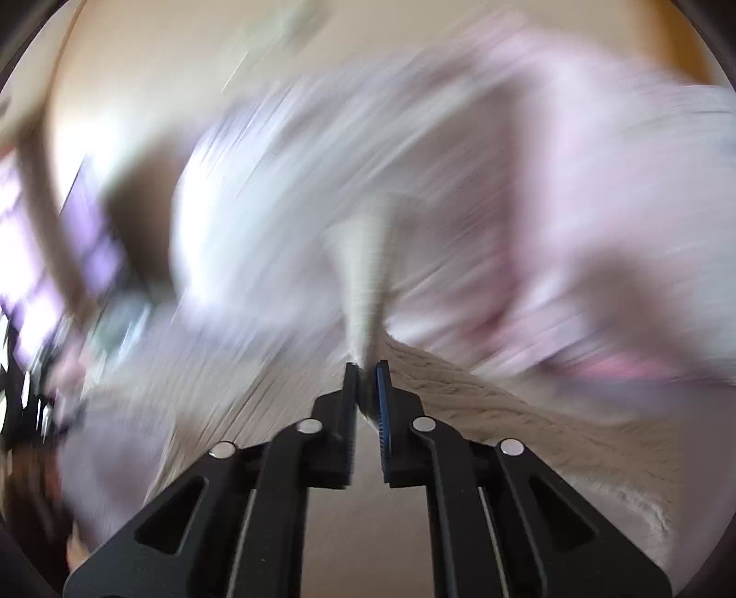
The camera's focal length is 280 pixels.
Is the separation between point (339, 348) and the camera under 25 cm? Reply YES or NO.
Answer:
NO
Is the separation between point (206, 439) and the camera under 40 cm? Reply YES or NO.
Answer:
YES
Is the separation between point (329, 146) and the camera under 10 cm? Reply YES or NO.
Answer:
NO
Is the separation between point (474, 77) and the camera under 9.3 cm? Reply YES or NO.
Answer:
NO
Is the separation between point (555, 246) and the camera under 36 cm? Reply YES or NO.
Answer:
YES
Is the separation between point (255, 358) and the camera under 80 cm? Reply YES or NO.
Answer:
YES
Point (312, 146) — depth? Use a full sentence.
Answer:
From where the picture was taken, point (312, 146) is about 29.5 cm away.
